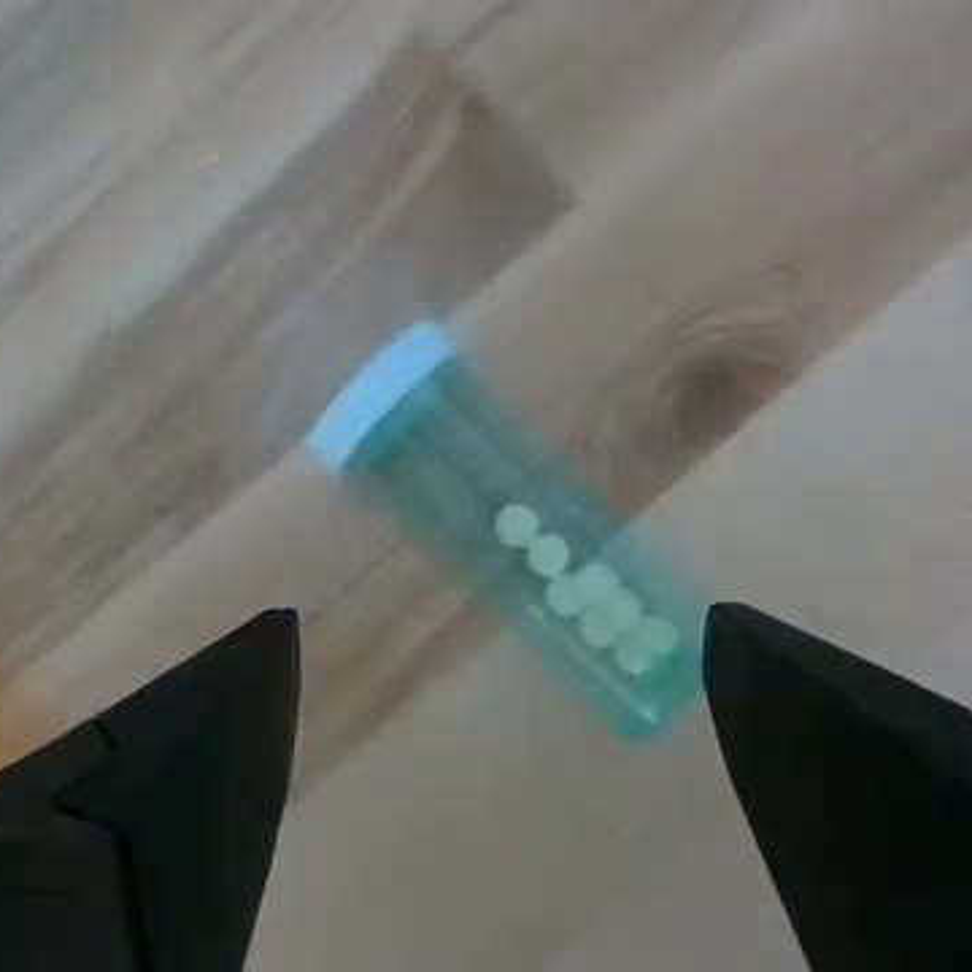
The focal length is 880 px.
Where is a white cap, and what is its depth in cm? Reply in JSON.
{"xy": [422, 349], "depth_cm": 14.2}
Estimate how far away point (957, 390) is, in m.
0.137
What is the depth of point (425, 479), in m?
0.141
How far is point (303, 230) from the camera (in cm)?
14.5
